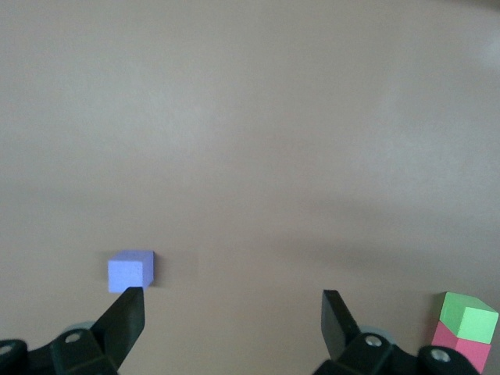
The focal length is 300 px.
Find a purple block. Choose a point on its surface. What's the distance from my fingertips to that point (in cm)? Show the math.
Where the fingertips would meet: at (233, 305), depth ≈ 16.4 cm
Purple block: at (130, 272), depth ≈ 53.5 cm
Ahead = object depth - fingertip depth = 53.5 - 16.4 = 37.1 cm
Right of the fingertips ≈ -20.5 cm
Down from the fingertips ≈ 8.2 cm
Straight-line distance = √(ahead² + right² + down²) = √(37.1² + (-20.5)² + 8.2²) = 43.2 cm
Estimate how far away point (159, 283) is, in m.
0.598
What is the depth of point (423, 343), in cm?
60.5
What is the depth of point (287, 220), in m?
0.578
